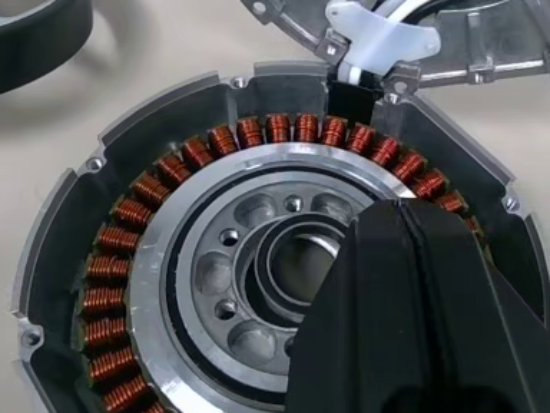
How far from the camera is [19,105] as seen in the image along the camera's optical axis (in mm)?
151

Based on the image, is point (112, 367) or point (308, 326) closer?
point (308, 326)

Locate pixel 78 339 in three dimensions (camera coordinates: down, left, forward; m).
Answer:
(0.023, 0.034, 0.104)

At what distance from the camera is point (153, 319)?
10.3 centimetres

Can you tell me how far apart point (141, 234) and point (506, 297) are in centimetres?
7.2

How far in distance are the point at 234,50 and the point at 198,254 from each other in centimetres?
7.4

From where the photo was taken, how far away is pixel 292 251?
0.112m

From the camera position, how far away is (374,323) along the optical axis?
6.3cm

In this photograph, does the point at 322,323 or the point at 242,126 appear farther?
the point at 242,126

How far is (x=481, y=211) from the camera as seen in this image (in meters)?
0.113

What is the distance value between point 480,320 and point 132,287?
2.54 inches

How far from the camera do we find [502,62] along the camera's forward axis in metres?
0.110

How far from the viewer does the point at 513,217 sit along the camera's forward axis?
107 millimetres

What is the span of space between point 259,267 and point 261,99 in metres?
0.039

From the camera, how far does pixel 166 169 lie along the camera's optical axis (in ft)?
0.389

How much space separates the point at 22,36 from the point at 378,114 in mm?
81

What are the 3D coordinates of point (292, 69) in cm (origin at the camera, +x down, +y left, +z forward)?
(-3.0, -0.4, 12.3)

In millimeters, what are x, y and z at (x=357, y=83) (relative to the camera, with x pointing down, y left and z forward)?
(-27, -18, 120)

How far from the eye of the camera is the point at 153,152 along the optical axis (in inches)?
4.76

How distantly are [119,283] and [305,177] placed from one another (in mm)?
40

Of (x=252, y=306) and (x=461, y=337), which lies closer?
(x=461, y=337)
